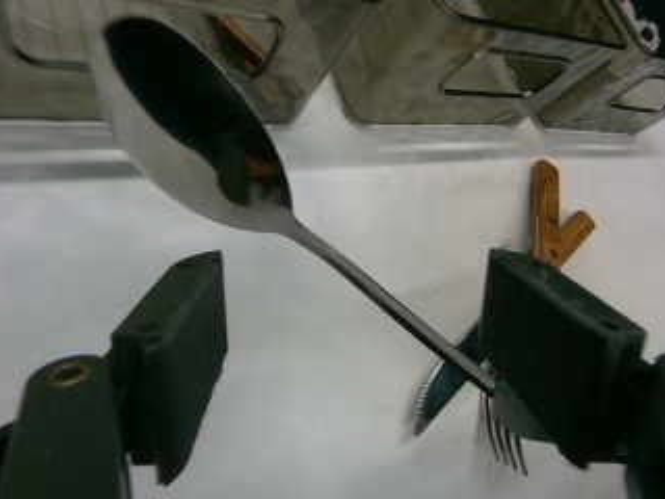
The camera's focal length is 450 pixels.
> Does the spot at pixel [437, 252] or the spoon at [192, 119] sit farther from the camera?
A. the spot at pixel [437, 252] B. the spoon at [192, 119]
A
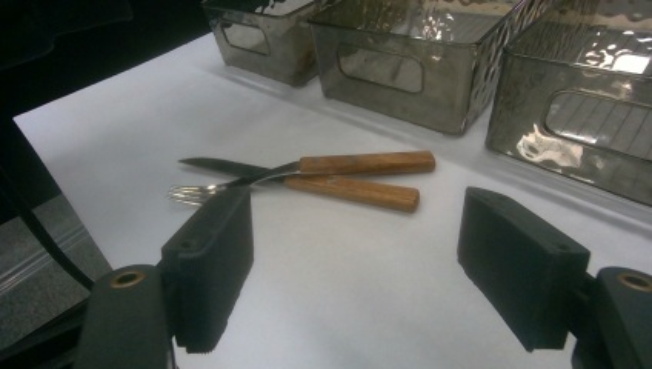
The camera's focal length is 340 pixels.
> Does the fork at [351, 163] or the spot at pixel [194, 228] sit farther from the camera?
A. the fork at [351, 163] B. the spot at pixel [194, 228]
A
